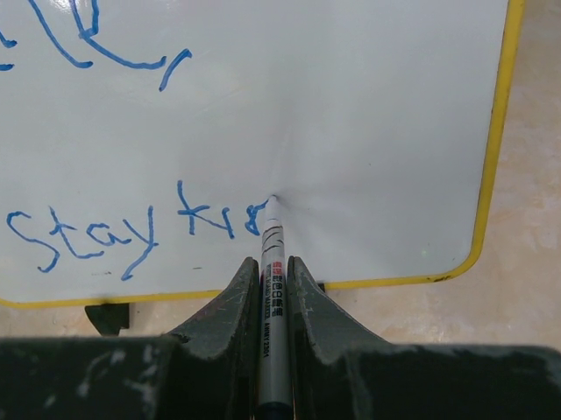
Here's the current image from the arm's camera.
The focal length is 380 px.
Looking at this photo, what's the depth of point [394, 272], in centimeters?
About 22.9 centimeters.
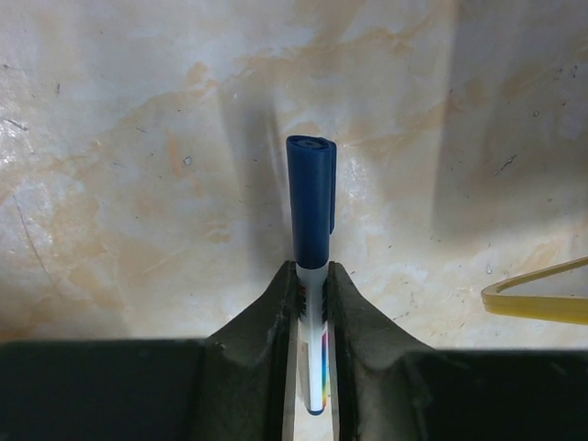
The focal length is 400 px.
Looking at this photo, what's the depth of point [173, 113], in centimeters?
About 11.8 centimeters.
